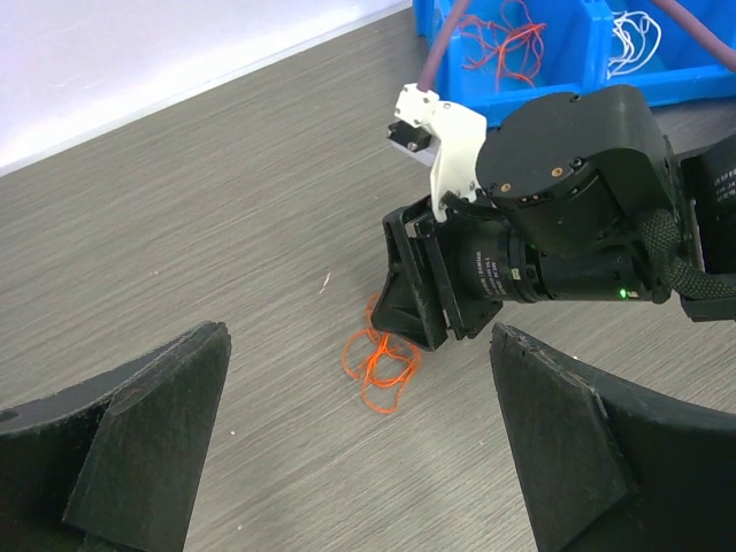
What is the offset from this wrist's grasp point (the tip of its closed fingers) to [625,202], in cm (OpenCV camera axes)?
(11.0, -5.0, 3.7)

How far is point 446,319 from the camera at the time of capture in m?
0.308

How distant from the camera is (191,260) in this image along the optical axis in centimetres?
46.2

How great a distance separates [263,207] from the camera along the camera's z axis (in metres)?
0.487

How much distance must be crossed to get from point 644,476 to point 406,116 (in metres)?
0.240

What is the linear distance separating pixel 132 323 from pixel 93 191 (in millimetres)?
184

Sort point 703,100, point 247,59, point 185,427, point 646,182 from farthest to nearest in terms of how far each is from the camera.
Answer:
1. point 247,59
2. point 703,100
3. point 646,182
4. point 185,427

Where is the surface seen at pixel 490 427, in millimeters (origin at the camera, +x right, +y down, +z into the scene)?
(101, 123, 373)

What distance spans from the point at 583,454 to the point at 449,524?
0.981 ft

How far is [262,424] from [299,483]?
0.189ft

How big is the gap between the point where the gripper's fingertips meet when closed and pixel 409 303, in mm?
181

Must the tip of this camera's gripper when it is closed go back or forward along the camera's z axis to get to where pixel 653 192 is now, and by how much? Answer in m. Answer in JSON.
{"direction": "forward", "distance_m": 0.029}

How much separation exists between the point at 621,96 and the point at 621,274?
0.287 feet

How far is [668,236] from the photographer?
0.615 ft

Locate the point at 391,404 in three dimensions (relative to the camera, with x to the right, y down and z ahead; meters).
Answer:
(0.019, 0.107, 0.386)

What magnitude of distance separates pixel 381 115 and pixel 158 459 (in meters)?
0.503

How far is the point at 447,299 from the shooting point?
0.946 ft

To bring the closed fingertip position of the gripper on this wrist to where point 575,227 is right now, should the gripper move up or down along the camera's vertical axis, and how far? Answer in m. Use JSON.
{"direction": "up", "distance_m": 0.040}

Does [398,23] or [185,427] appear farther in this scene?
[398,23]

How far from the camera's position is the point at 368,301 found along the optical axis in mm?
430

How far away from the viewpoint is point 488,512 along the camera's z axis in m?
0.345

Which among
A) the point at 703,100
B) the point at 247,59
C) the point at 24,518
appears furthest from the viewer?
the point at 247,59

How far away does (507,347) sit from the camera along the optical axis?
0.432 feet

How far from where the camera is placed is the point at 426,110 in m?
0.270

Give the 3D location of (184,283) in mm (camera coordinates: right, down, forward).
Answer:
(-184, 5, 450)

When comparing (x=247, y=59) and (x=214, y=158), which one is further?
(x=247, y=59)

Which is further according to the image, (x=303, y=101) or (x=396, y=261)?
(x=303, y=101)
